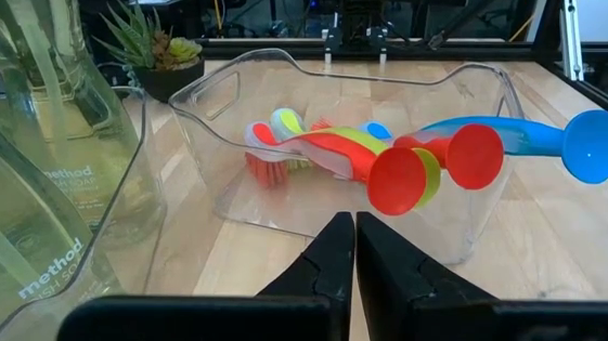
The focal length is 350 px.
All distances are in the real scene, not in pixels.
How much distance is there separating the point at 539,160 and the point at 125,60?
53.8 cm

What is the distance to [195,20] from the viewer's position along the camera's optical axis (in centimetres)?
220.5

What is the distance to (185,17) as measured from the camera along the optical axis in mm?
2073

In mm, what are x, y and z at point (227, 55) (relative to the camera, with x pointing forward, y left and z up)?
(712, 154, 231)

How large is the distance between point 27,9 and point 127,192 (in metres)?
0.117

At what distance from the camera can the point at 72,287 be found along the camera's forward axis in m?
0.158

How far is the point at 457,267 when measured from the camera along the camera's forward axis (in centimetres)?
25.5

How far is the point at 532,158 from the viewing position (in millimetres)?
372

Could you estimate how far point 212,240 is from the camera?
28.9cm

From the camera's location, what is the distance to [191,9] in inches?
83.52

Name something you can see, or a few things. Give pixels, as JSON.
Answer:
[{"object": "clear tray", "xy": [481, 89]}]

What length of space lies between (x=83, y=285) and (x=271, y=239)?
0.454 ft

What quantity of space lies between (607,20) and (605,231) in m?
0.624

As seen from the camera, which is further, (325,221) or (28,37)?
(325,221)

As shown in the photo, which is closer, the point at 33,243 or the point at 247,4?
the point at 33,243

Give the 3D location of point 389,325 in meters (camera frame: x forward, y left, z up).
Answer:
(0.071, -0.018, -0.032)

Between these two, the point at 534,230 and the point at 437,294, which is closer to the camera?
the point at 437,294

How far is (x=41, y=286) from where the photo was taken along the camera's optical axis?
0.163 metres
